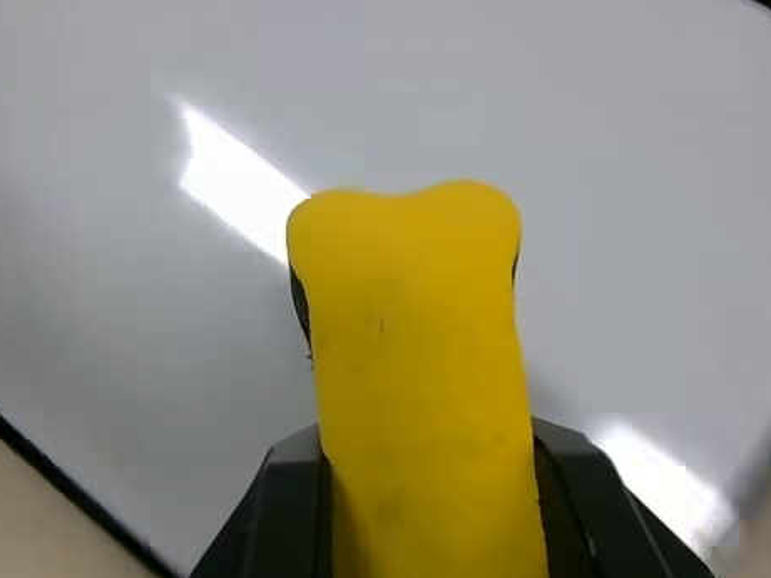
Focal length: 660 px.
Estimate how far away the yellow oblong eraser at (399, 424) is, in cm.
8.4
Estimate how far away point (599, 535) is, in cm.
6.9
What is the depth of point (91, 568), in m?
0.17
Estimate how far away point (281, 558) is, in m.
0.07
